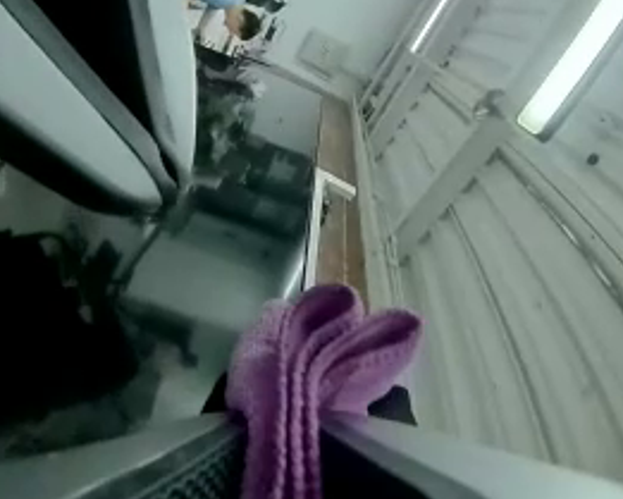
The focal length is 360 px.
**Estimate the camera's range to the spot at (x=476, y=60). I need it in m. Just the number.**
2.87

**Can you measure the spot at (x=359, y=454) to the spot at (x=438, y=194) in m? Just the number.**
2.42

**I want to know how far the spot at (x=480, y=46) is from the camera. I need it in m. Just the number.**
2.89

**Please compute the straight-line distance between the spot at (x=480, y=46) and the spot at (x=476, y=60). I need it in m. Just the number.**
0.19

